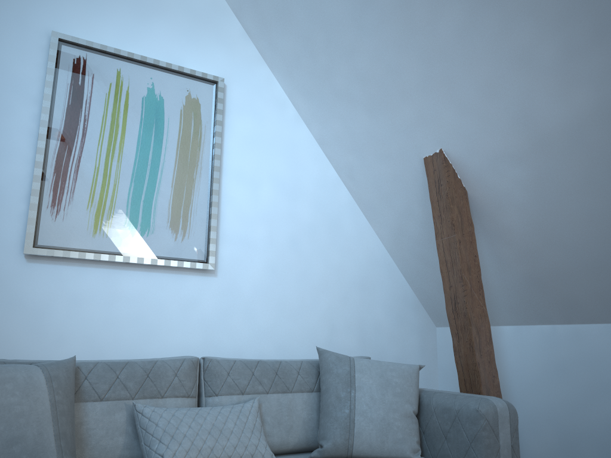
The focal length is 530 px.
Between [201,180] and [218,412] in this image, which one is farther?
[201,180]

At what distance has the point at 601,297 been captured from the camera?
2.71 meters

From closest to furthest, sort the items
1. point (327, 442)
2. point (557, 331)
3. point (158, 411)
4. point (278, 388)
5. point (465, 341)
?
point (158, 411)
point (327, 442)
point (278, 388)
point (465, 341)
point (557, 331)

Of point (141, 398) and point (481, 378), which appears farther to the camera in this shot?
point (481, 378)

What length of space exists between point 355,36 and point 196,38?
103 centimetres

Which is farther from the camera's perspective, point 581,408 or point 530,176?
point 581,408

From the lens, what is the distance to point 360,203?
11.9ft

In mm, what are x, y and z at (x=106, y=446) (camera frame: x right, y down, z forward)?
(-734, 805, 1953)

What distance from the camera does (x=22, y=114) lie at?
266cm

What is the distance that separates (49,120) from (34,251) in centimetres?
68

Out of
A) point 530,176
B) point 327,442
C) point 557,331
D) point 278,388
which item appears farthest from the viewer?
point 557,331

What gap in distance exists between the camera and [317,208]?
3.48 meters

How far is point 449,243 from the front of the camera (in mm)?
2859

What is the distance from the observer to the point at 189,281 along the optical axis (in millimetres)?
2956

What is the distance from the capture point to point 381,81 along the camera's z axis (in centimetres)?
290

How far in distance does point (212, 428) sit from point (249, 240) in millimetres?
1365

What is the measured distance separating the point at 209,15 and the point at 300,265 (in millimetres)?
1669

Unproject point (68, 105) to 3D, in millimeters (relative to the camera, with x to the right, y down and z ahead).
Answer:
(-1234, -644, 2754)

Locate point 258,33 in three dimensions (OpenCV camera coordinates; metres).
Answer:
(-0.30, -1.24, 3.36)

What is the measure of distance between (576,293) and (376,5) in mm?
1824

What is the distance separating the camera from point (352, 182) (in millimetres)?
3561

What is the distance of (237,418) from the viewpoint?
6.91ft

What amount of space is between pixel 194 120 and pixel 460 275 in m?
1.74
